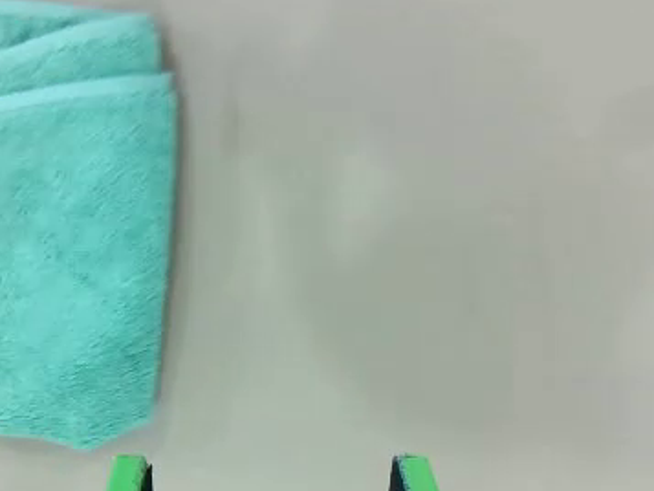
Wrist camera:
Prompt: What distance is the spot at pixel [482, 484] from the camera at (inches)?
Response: 12.0

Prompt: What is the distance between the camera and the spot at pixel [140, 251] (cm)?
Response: 27.0

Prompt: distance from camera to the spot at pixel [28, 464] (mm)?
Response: 305

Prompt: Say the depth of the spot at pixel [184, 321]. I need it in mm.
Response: 295

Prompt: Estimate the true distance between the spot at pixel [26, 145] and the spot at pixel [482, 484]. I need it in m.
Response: 0.263

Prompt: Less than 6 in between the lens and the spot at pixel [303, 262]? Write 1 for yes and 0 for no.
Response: 0

